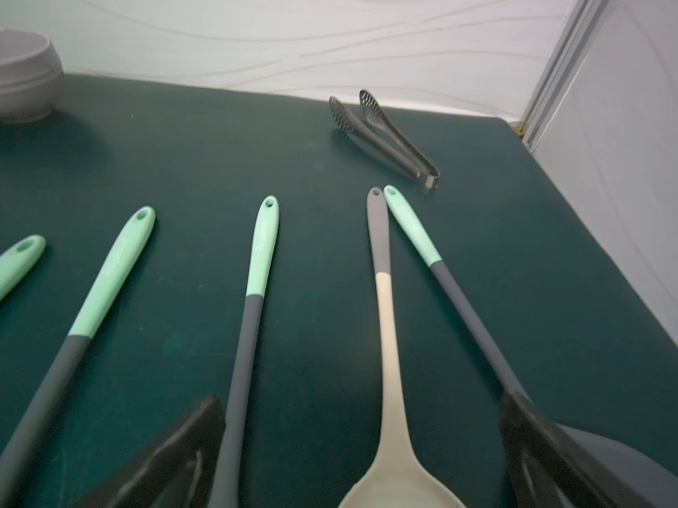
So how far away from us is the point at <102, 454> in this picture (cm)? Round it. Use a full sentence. In camera coordinates, the point at <102, 454> has a depth of 17 cm.
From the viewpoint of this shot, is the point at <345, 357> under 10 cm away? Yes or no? no
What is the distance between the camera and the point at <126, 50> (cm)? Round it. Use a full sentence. The point at <126, 50> is at a depth of 45 cm.
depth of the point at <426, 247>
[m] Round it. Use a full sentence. The estimated depth of the point at <426, 247> from the camera is 0.26 m.
